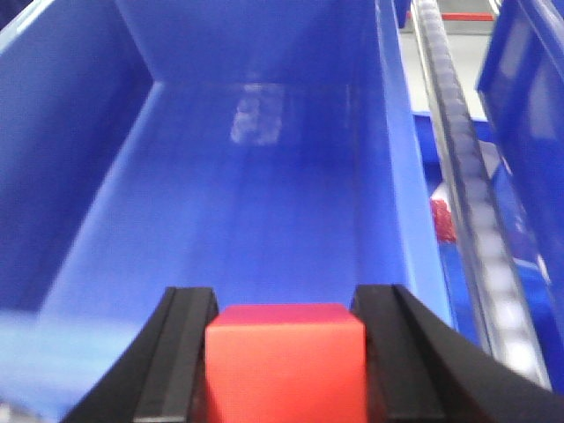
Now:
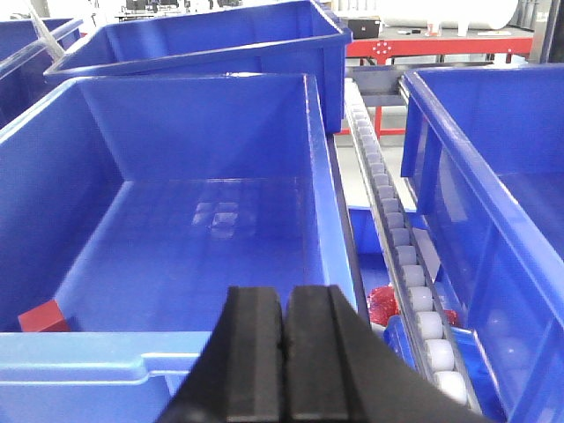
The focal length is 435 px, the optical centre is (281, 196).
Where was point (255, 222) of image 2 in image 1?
[300, 141]
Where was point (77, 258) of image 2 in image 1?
[106, 174]
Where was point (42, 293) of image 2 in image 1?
[72, 214]
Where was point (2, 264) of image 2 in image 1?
[24, 188]
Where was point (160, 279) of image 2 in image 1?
[197, 206]
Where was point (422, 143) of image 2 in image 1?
[513, 53]
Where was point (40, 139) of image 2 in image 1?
[54, 37]
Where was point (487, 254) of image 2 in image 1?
out of view
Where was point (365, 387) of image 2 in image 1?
on the gripper
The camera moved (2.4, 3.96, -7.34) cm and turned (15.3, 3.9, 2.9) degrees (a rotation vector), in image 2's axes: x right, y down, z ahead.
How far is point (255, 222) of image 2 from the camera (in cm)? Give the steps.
Same point in image 1: (300, 141)
Lens distortion: small
Corrected for the turn = (300, 141) rotated by (-15.3, -3.9, -2.9) degrees = (270, 258)
Parallax in y = 258 - 222 = 36 px
Pixels from centre = 258 - 196 = 62 px
Depth = (focal length · move down - pixels from centre · move ahead) / parallax = (435 · 3.96 - 62 · (-7.34)) / 36 = (1722.6 - (-455.08)) / 36 = 2177.68 / 36 = 60.5 cm
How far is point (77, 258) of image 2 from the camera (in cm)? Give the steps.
Same point in image 1: (106, 174)
Lens distortion: small
Corrected for the turn = (106, 174) rotated by (-15.3, -3.9, -2.9) degrees = (67, 303)
Parallax in y = 303 - 258 = 45 px
Pixels from centre = 303 - 196 = 107 px
Depth = (focal length · move down - pixels from centre · move ahead) / parallax = (435 · 3.96 - 107 · (-7.34)) / 45 = (1722.6 - (-785.38)) / 45 = 2507.98 / 45 = 55.7 cm
